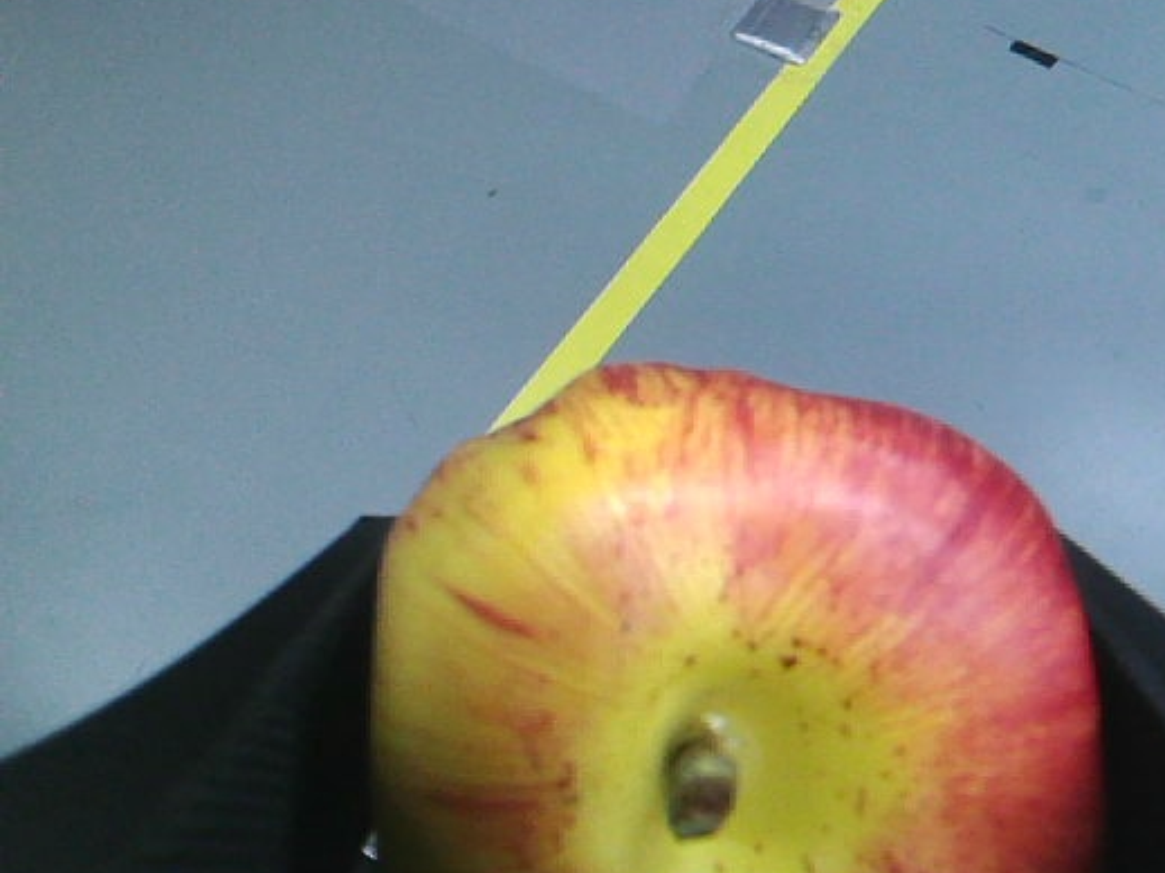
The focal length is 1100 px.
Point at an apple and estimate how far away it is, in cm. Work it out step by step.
Location: (735, 636)
Opposite edges: (378, 631), (1087, 631)
Size in pixels = 1087 - 378 = 709 px
Physical size ≈ 5.9 cm
Depth = focal length · physical size / size in pixels = 1100 · 5.9 / 709 = 9.2 cm
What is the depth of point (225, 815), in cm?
7.0
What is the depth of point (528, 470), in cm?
9.2
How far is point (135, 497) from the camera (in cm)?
123.6
